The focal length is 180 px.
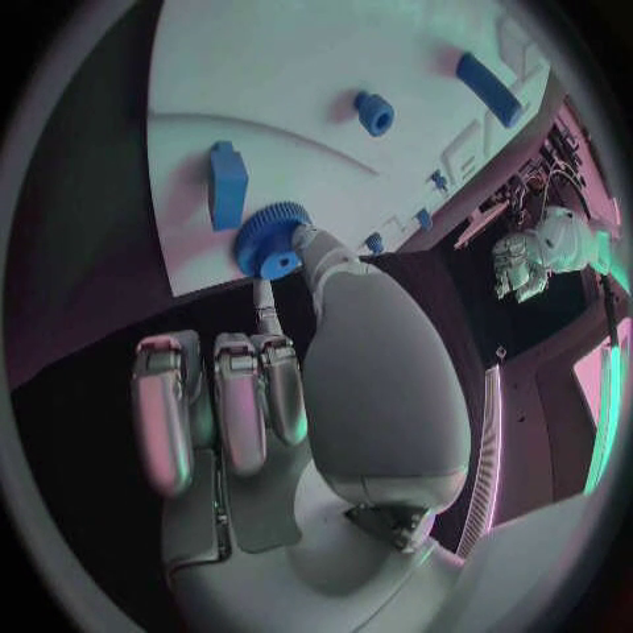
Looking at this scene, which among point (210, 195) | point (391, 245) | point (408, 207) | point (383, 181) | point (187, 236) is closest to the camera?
point (210, 195)

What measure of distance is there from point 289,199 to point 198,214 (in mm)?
56

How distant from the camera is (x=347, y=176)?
0.353 feet

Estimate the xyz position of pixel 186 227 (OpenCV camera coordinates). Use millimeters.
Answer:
(-68, -39, 78)

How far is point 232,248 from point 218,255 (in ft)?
0.036

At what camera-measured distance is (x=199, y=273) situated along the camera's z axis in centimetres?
11.4

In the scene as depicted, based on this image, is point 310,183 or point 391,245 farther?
point 391,245

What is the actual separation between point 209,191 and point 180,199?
0.064 feet

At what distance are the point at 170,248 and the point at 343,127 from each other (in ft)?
0.346

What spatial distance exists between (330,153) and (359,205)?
0.227 feet

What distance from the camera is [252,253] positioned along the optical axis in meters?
0.114

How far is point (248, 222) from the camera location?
0.100m

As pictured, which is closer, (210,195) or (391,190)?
(210,195)

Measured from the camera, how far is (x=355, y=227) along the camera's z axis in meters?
0.181

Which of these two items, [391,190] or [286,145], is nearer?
[286,145]

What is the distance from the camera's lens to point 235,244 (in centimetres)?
11.3

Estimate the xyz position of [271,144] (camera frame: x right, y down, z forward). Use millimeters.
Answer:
(-19, -64, 67)

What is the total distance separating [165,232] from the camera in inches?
2.82

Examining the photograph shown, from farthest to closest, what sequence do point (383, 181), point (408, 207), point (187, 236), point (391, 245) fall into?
point (391, 245) > point (408, 207) > point (383, 181) > point (187, 236)

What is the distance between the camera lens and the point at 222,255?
11.4 centimetres

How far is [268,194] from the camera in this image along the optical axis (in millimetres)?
92

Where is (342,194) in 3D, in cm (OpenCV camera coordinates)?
(2.3, -7.5, 12.3)

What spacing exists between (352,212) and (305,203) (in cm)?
5.9
